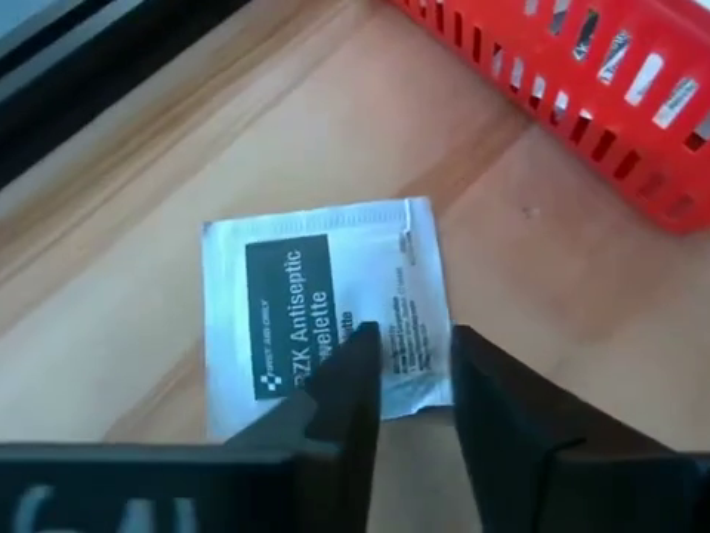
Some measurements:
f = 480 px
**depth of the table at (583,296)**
It's 10.1 cm away.

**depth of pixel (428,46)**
It's 12.8 cm away.

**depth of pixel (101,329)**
It's 10.8 cm away.

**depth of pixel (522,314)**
It's 10.1 cm away.

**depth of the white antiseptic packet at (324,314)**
It's 10.5 cm away.

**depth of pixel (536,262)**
It's 10.4 cm away.

